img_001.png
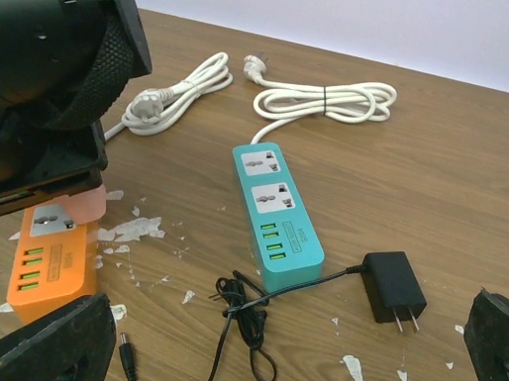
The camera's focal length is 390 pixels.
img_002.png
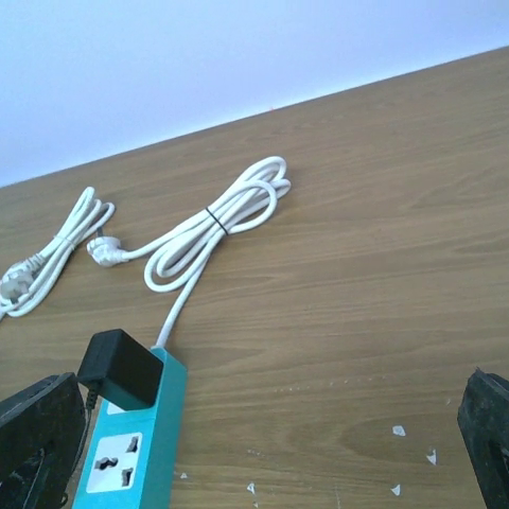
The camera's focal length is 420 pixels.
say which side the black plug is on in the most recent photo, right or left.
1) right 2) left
2) left
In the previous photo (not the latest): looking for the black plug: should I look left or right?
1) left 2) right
2) right
